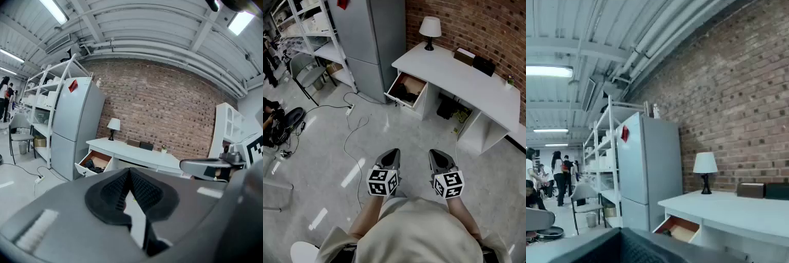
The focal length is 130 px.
Measured from the camera, pixel (616, 64) is 2.38 m away.
As the crow flies, pixel (623, 147) to the drawer @ (683, 228) is 0.99 m.
Seen from the camera, of pixel (623, 147) and the drawer @ (683, 228) the further one is pixel (623, 147).
The camera depth at pixel (678, 113) is 1.69 m.
The depth of pixel (605, 47) is 1.89 m.
For pixel (635, 93) versus pixel (638, 185), closer to the camera is pixel (638, 185).
The z-distance from the camera to pixel (720, 187) is 1.13 m.
